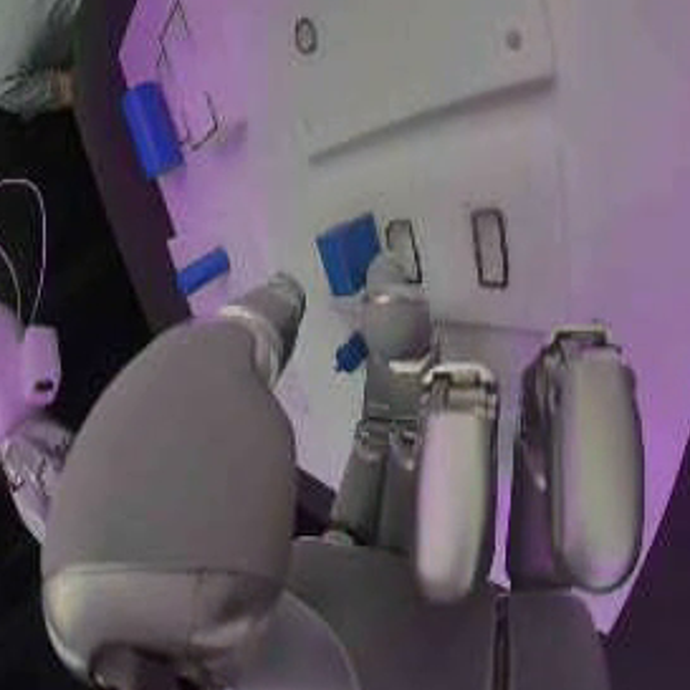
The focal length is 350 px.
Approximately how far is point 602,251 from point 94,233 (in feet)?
2.651

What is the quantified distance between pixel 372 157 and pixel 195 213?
0.186 meters

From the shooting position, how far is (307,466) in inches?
12.97

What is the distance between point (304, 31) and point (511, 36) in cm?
8.4

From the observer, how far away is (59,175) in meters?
0.572

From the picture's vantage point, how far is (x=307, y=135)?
0.145 metres

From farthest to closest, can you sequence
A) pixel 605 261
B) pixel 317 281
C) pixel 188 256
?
pixel 188 256 → pixel 317 281 → pixel 605 261

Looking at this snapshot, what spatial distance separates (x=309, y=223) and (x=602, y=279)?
0.136m

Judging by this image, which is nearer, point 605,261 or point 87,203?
point 605,261

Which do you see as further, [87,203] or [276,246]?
[87,203]

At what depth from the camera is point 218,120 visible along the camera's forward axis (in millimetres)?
165

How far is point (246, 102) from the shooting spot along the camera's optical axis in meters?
0.167

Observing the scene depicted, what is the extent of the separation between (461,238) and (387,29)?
66mm

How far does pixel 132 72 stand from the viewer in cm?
23.5

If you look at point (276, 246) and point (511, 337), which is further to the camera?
point (276, 246)

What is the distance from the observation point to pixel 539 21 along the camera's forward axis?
0.072 meters

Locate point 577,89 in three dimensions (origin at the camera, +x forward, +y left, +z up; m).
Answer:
(0.078, -0.070, 0.060)

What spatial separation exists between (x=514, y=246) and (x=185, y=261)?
278 millimetres

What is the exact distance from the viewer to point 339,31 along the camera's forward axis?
0.111 m

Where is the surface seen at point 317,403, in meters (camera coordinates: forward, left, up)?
(0.261, 0.021, -0.036)

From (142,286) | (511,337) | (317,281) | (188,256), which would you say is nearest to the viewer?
(511,337)

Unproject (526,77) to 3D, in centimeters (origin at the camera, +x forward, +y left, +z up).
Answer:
(8.1, -5.4, 6.2)

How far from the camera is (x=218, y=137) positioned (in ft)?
0.598
